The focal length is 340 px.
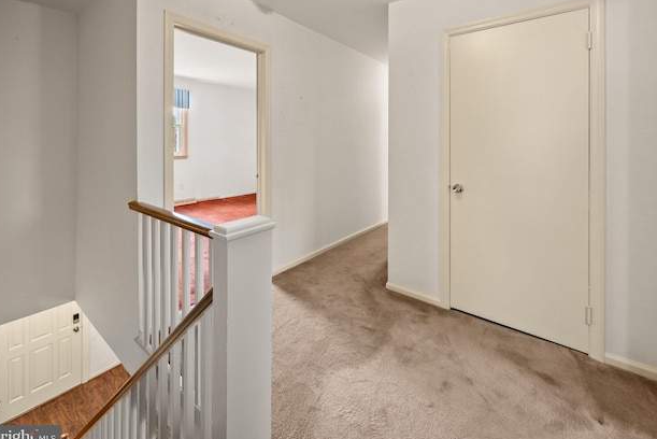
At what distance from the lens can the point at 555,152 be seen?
1982 mm

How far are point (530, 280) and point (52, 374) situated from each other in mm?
5209

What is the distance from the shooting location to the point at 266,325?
1.22 metres

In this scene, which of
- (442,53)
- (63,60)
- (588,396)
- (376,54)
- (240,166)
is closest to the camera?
(588,396)

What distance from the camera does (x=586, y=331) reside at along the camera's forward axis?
6.43 feet

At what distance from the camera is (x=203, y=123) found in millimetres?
7131

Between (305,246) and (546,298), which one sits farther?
(305,246)

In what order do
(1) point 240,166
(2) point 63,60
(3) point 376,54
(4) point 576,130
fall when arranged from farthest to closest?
(1) point 240,166 → (3) point 376,54 → (2) point 63,60 → (4) point 576,130

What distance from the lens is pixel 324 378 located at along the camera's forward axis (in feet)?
5.77

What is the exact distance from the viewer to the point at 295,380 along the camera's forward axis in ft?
5.73

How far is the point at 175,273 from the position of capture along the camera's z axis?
1.76 m

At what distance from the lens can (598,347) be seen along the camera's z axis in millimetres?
1910

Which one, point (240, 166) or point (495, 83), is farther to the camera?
point (240, 166)

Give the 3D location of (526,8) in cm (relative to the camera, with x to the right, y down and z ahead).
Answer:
(119, -127, 204)

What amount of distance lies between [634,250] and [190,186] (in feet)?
22.7

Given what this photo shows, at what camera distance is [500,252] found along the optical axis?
2251mm

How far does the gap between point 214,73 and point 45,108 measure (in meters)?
3.66

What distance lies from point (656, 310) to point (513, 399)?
928 millimetres

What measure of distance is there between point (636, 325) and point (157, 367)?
247 centimetres

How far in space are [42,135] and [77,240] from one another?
948 mm

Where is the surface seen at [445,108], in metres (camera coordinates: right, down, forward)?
(0.83, -0.79, 2.40)

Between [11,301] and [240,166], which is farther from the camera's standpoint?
[240,166]

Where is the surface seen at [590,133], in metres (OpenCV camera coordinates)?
(1.45, -0.47, 1.86)
